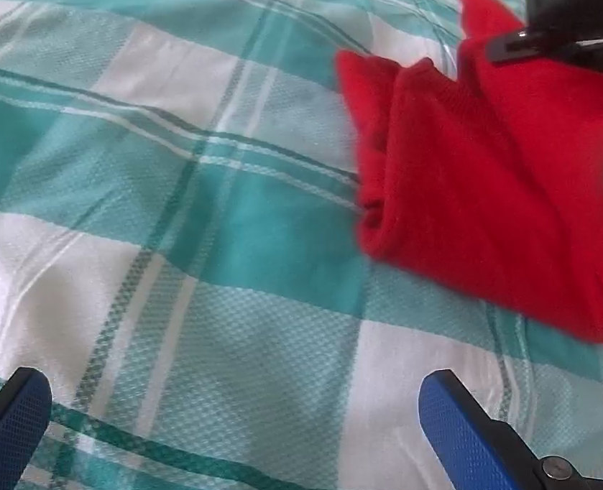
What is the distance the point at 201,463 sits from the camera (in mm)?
128

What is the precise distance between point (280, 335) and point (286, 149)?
0.120 m

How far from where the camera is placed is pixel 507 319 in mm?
224

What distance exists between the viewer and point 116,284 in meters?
0.158

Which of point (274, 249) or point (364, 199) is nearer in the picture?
point (274, 249)

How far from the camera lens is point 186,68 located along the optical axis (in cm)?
26.3

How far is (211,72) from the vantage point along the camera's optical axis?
0.882 ft

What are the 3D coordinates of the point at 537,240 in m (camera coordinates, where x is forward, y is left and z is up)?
(0.239, -0.143, 0.003)

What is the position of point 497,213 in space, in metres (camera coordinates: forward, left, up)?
(0.244, -0.117, 0.018)

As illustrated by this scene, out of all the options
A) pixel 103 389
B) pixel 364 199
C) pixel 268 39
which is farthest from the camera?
pixel 268 39

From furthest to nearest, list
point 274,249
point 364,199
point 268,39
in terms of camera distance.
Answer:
point 268,39 > point 364,199 > point 274,249

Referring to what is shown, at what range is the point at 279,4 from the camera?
0.333 metres

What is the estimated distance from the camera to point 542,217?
250 millimetres

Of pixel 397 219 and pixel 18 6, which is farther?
pixel 18 6

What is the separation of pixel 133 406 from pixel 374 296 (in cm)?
11.7

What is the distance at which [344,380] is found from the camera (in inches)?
6.63

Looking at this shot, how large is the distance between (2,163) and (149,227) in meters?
0.081

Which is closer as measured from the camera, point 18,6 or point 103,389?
point 103,389

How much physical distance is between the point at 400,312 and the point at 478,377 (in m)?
0.050

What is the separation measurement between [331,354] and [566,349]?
0.520 ft

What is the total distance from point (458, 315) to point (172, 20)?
10.51 inches

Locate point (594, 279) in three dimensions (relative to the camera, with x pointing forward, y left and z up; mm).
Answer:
(233, -184, -21)

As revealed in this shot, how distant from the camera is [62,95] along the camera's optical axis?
0.216m
